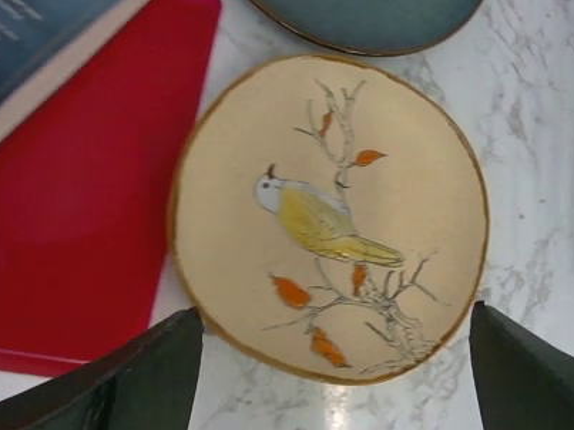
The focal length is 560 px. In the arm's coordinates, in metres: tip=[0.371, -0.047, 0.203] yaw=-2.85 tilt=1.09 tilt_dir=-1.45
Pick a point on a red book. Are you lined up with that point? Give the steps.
Red book: pixel (36, 262)
Going straight down, the gripper lands at: (243, 337)
Gap right in the image ≈ -0.110 m
Gap up in the image ≈ 0.040 m
Image right, in the arm's axes = (cos(yaw), sin(yaw)) = (cos(-2.85), sin(-2.85)) = (-0.958, -0.287)
Image up, in the arm's axes = (-sin(yaw), cos(yaw)) = (0.287, -0.958)
Move = gap right × image right + gap up × image up = -0.110 × (-0.958, -0.287) + 0.040 × (0.287, -0.958) = (0.117, -0.007) m
New position = tip + move = (0.371, -0.047) + (0.117, -0.007) = (0.488, -0.054) m
Length of the move = √(0.117² + (-0.007)²) = 0.117 m
Lined up (within 0.02 m)? 0.117 ≥ 0.02, so no
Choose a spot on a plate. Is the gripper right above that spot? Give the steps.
Plate: pixel (329, 219)
Going straight down, the gripper lands at: (243, 337)
Gap right in the image ≈ 0.053 m
Gap up in the image ≈ 0.073 m
Image right, in the arm's axes = (cos(yaw), sin(yaw)) = (cos(-2.85), sin(-2.85)) = (-0.958, -0.287)
Image up, in the arm's axes = (-sin(yaw), cos(yaw)) = (0.287, -0.958)
Move = gap right × image right + gap up × image up = 0.053 × (-0.958, -0.287) + 0.073 × (0.287, -0.958) = (-0.030, -0.085) m
New position = tip + move = (0.371, -0.047) + (-0.030, -0.085) = (0.341, -0.132) m
Length of the move = √((-0.030)² + (-0.085)²) = 0.090 m
Lined up (within 0.02 m)? 0.090 ≥ 0.02, so no
